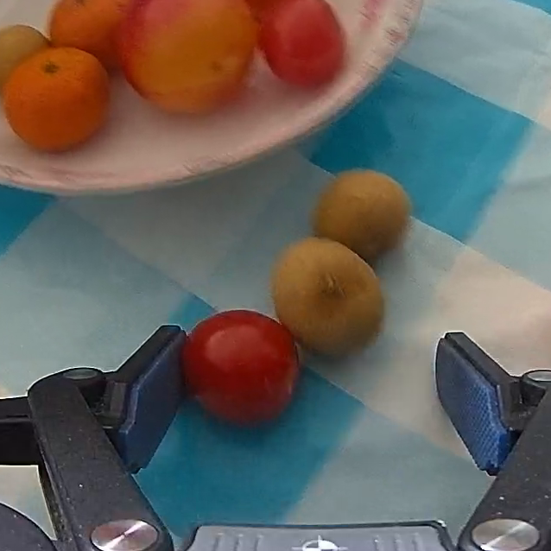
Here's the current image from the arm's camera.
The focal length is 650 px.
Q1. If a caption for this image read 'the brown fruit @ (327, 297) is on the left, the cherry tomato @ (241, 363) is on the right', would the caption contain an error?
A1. yes

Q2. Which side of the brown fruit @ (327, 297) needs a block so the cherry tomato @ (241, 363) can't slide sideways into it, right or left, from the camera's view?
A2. left

